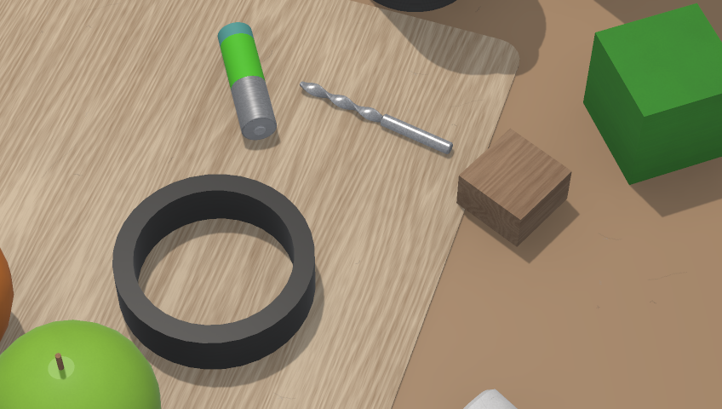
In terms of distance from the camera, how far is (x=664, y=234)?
89.4 centimetres

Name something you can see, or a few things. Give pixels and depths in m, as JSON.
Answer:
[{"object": "battery", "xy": [247, 81], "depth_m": 0.923}]

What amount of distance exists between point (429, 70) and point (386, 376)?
18.5 centimetres

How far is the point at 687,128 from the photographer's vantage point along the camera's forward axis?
0.888 m

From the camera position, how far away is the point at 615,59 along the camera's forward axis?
0.886 meters

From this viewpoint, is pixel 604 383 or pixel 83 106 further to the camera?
pixel 83 106

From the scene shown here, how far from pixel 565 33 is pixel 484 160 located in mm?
116

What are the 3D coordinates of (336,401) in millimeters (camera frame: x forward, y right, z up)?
(838, -11, -91)

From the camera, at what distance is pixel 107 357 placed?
0.773 meters

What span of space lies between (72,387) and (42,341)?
0.028 m

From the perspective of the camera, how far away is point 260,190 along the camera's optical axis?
877 mm

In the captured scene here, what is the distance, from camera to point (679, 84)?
87.7cm

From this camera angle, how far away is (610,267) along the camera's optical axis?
34.75 inches

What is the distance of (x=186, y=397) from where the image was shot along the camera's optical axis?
83.9cm

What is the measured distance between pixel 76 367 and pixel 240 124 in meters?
0.195

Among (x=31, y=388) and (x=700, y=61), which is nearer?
(x=31, y=388)

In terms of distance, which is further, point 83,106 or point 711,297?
point 83,106

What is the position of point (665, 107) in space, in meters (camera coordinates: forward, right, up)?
(0.869, 0.146, 0.046)
